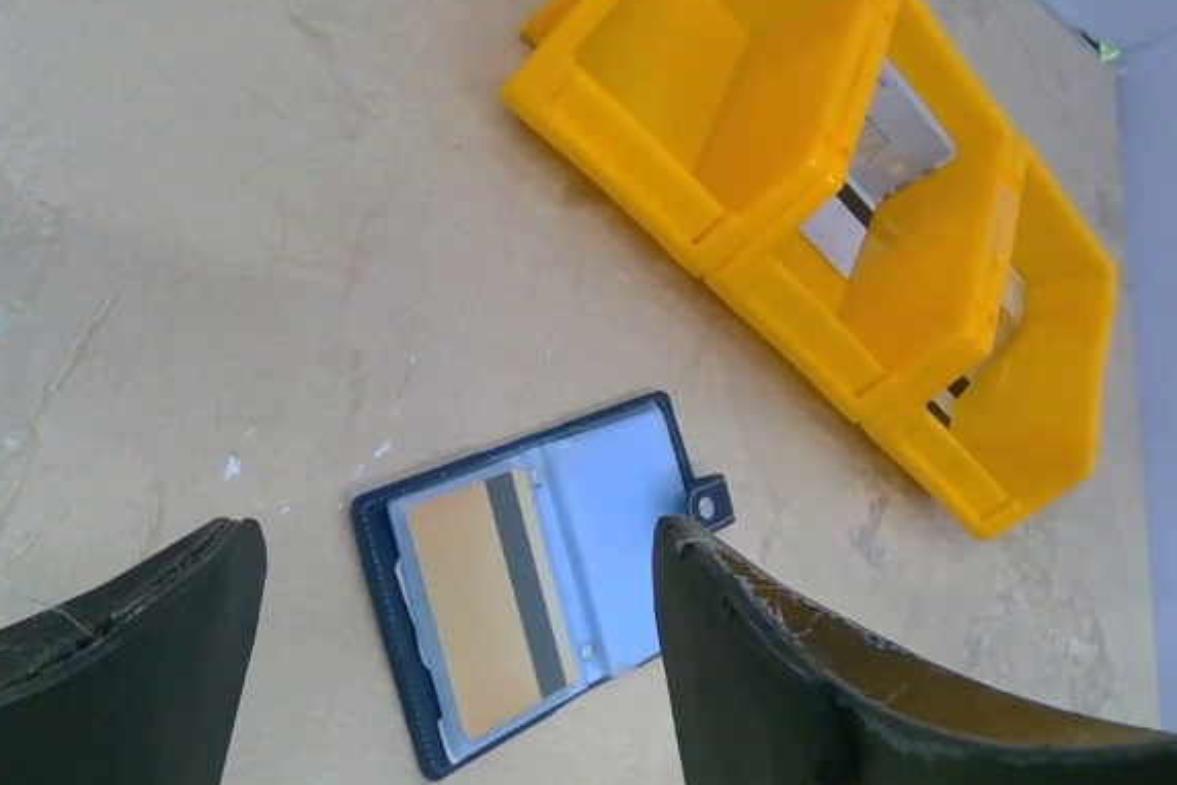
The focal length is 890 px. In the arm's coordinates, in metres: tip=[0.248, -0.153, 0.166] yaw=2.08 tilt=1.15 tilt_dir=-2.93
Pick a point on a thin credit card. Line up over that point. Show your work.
Thin credit card: pixel (483, 562)
Where the gripper would land: (191, 563)
Error right in the picture: about 0.102 m
Error up in the picture: about 0.003 m
Picture right, in the arm's axes = (cos(yaw), sin(yaw)) = (cos(2.08), sin(2.08)) = (-0.487, 0.873)
Picture up, in the arm's axes = (-sin(yaw), cos(yaw)) = (-0.873, -0.487)
Move = error right * picture right + error up * picture up = 0.102 * (-0.487, 0.873) + 0.003 * (-0.873, -0.487) = (-0.052, 0.088) m
New position = tip + move = (0.248, -0.153) + (-0.052, 0.088) = (0.196, -0.065) m
Length of the move = sqrt((-0.052)^2 + 0.088^2) = 0.102 m
Already lined up (within 0.02 m)? 0.102 >= 0.02, so no
